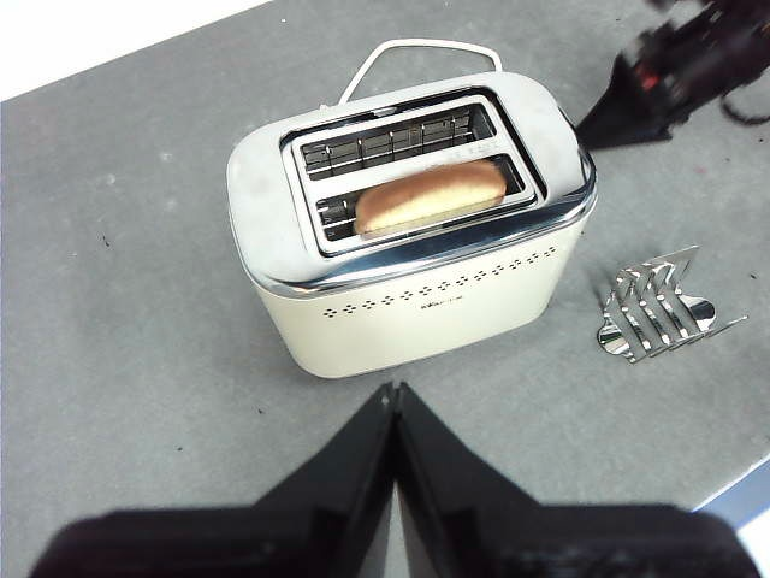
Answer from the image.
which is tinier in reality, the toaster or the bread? The bread.
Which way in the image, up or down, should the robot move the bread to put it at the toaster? Down.
